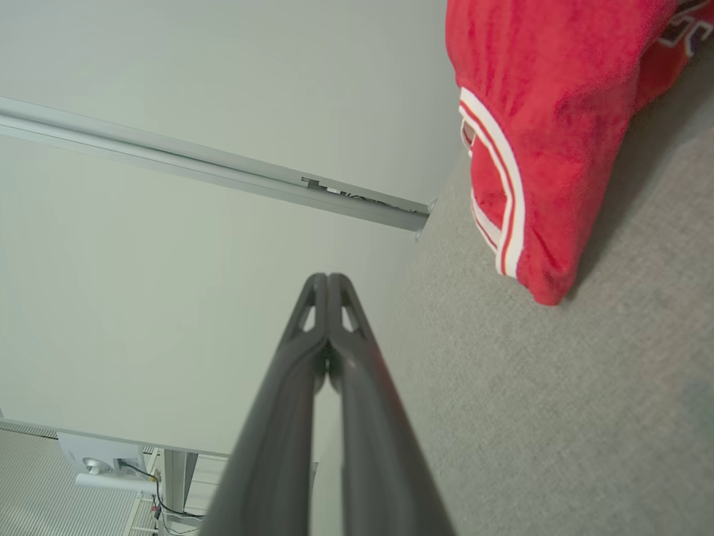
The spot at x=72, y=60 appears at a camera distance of 576 mm.
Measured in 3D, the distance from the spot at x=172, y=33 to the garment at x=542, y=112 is 637 mm.
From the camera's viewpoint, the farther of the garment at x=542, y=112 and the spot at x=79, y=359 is the spot at x=79, y=359.
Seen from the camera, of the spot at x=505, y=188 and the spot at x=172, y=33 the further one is the spot at x=172, y=33.
